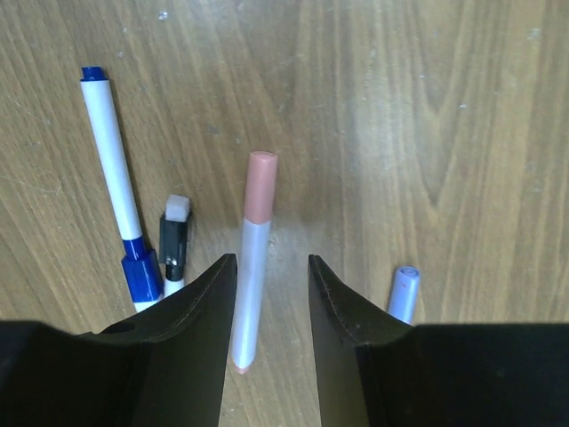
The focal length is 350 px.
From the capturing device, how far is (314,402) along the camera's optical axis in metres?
0.222

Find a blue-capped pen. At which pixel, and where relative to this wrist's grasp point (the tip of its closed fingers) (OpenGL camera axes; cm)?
(114, 169), offset (-6.6, 3.9, 0.5)

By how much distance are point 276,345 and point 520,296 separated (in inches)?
5.67

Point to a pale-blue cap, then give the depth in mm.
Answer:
(405, 292), 183 mm

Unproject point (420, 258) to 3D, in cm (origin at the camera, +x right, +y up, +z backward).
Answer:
(7.1, -2.1, -18.3)

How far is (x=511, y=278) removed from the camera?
193mm

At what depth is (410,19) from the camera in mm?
137

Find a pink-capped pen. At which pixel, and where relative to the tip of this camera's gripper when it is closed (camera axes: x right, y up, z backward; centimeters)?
(256,250), offset (-0.8, 0.3, -1.4)

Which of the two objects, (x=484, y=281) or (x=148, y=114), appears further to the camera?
(x=484, y=281)

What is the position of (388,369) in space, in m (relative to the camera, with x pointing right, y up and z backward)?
(0.012, -0.018, -0.042)

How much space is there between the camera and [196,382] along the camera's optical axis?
3.14 inches

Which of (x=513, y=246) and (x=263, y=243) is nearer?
(x=263, y=243)

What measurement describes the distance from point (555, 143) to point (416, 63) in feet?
0.265

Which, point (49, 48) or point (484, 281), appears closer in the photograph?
point (49, 48)

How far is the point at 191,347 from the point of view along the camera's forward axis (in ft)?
0.250

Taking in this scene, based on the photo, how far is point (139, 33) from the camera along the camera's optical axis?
13.2cm

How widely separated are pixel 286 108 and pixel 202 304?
0.302ft

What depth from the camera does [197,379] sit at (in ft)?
0.268

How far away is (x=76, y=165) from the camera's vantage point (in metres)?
0.151

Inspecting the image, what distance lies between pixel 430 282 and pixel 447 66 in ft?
0.359
